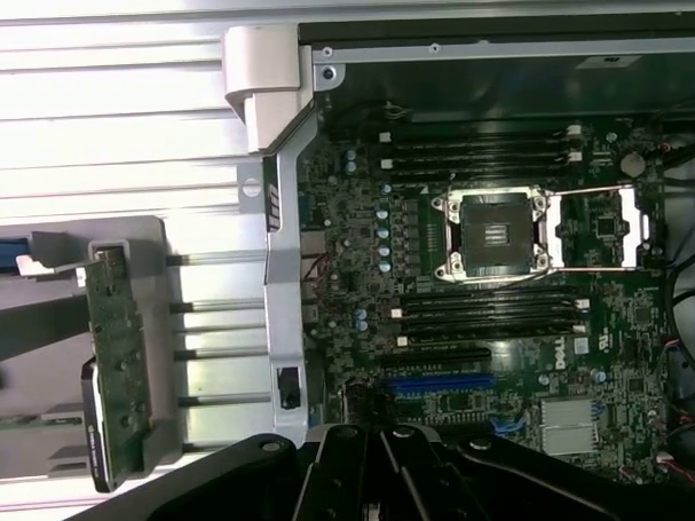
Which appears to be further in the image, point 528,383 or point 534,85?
point 528,383

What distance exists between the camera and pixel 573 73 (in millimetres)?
248

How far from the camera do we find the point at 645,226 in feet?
1.02

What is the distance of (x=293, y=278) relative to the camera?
210 mm

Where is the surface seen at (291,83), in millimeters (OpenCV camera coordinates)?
(-26, -81, 205)

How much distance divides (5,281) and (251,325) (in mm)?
202

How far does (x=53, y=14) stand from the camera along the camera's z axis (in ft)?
1.19

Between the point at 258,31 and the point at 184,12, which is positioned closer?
the point at 258,31

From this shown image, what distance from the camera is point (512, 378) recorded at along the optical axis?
0.37m

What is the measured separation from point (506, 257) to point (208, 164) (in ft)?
0.83

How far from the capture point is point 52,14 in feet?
1.19

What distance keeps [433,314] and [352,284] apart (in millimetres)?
69

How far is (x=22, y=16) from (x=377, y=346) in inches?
15.45

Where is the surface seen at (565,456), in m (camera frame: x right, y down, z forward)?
(0.179, 0.161, 0.368)

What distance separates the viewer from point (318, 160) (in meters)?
0.36

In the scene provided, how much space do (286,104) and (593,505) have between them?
7.42 inches

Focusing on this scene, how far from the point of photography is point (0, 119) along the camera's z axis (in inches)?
14.40

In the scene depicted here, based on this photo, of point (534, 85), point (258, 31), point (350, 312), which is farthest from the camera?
point (350, 312)

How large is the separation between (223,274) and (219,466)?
295 millimetres

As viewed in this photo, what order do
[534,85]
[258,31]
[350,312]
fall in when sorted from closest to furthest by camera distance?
1. [258,31]
2. [534,85]
3. [350,312]

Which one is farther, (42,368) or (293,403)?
(42,368)

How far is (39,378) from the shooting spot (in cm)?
36.7

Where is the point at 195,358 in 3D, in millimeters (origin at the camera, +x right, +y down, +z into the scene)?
(-127, 82, 375)
